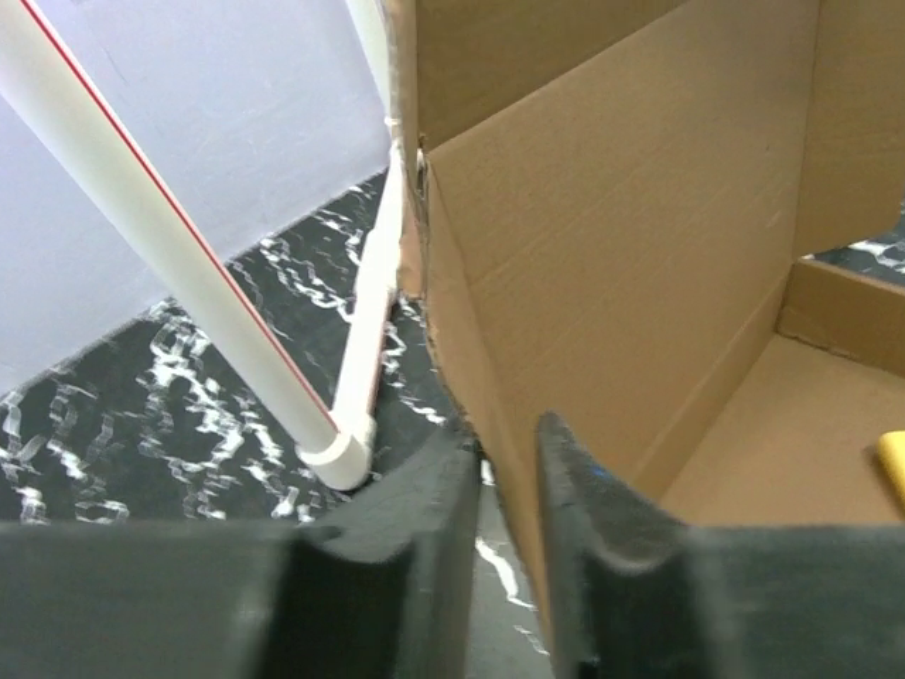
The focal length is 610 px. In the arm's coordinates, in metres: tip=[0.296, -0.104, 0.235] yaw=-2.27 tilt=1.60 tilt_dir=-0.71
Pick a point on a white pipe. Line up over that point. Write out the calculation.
White pipe: pixel (4, 34)
Going straight down, the gripper lands at: (590, 656)
Gap right in the image ≈ -0.137 m
Gap up in the image ≈ 0.102 m
Image right, in the arm's axes = (cos(yaw), sin(yaw)) = (cos(-2.27), sin(-2.27)) = (-0.644, -0.765)
Image up, in the arm's axes = (-sin(yaw), cos(yaw)) = (0.765, -0.644)
Move = gap right × image right + gap up × image up = -0.137 × (-0.644, -0.765) + 0.102 × (0.765, -0.644) = (0.166, 0.039) m
Goal = tip + move = (0.296, -0.104) + (0.166, 0.039) = (0.462, -0.065) m
Length of the move = √(0.166² + 0.039²) = 0.171 m
Lined up before moving (within 0.02 m)? 0.171 ≥ 0.02, so no
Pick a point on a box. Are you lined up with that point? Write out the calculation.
Box: pixel (666, 140)
Going straight down, the gripper lands at: (590, 656)
Gap right in the image ≈ 0.056 m
Gap up in the image ≈ 0.112 m
Image right, in the arm's axes = (cos(yaw), sin(yaw)) = (cos(-2.27), sin(-2.27)) = (-0.644, -0.765)
Image up, in the arm's axes = (-sin(yaw), cos(yaw)) = (0.765, -0.644)
Move = gap right × image right + gap up × image up = 0.056 × (-0.644, -0.765) + 0.112 × (0.765, -0.644) = (0.050, -0.115) m
Goal = tip + move = (0.296, -0.104) + (0.050, -0.115) = (0.346, -0.219) m
Length of the move = √(0.050² + (-0.115)²) = 0.125 m
Lined up (within 0.02 m)? 0.125 ≥ 0.02, so no
